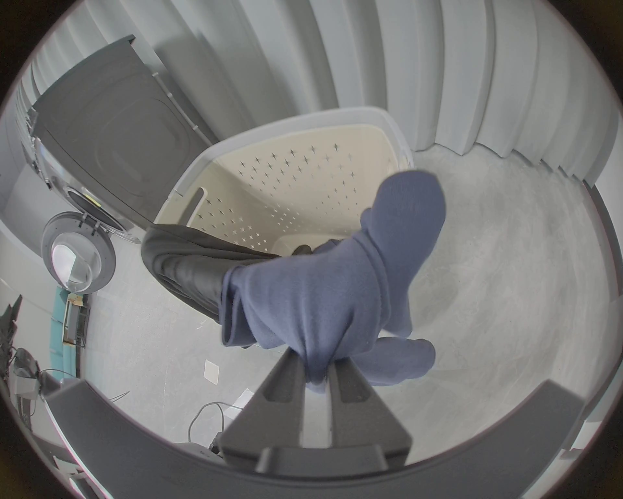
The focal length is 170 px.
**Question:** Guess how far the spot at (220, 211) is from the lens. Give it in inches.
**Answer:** 14.6 inches

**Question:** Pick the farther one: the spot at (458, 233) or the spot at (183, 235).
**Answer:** The spot at (458, 233)

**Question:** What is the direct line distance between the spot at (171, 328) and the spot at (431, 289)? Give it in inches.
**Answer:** 39.0 inches

